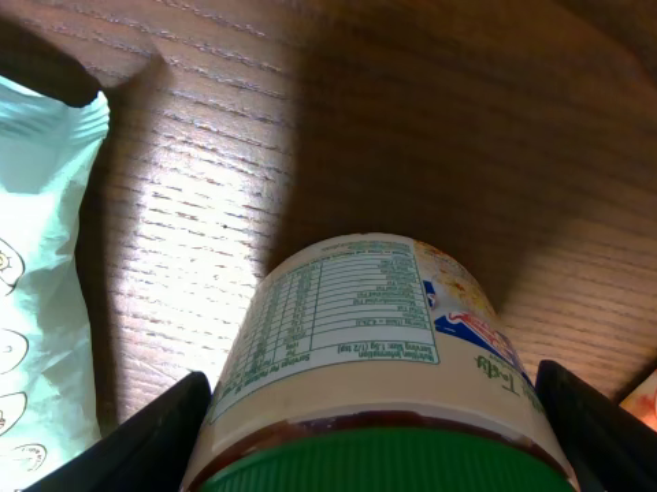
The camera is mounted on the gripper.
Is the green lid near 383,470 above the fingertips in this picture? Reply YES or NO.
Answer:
NO
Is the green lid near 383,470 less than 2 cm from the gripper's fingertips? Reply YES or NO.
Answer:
NO
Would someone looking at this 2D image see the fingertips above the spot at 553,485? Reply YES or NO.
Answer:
YES
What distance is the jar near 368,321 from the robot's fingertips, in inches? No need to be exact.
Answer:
1 in
